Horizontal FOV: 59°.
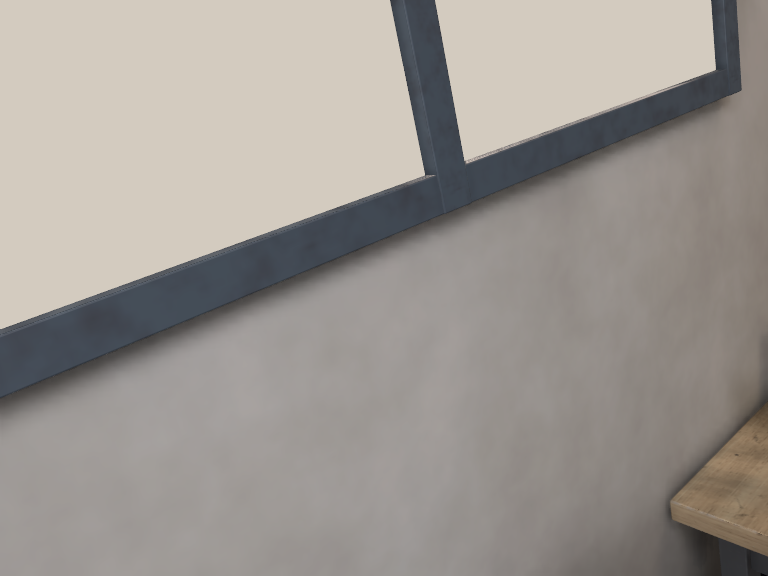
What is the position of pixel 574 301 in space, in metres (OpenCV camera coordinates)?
(0.243, 0.017, 0.869)

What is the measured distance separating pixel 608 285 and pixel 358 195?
0.441m

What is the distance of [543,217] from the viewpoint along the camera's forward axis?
81.3 centimetres

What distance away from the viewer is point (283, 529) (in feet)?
2.054

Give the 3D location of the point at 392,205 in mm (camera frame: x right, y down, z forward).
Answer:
(8, -76, 631)

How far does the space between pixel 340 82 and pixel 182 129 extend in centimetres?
15.5

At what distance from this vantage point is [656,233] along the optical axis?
0.975m

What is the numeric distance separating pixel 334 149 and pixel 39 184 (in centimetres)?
24.3

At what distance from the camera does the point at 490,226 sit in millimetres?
757

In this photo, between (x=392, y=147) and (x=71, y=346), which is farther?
(x=392, y=147)

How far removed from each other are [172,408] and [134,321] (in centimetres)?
9.1

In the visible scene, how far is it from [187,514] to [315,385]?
15.5 cm

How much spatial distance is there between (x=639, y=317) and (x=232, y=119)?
0.670m

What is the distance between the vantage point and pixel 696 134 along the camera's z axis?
39.99 inches

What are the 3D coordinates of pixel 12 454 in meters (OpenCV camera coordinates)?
(-0.260, 0.117, 0.477)

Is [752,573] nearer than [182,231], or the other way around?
[182,231]

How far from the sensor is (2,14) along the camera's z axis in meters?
0.436

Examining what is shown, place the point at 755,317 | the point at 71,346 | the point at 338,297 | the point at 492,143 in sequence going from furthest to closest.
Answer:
the point at 755,317
the point at 492,143
the point at 338,297
the point at 71,346

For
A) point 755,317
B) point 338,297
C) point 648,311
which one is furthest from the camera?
point 755,317

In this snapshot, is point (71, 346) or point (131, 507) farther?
point (131, 507)

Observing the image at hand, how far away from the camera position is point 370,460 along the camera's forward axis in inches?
26.89

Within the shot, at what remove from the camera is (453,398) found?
0.749m

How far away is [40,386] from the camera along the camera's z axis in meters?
0.484
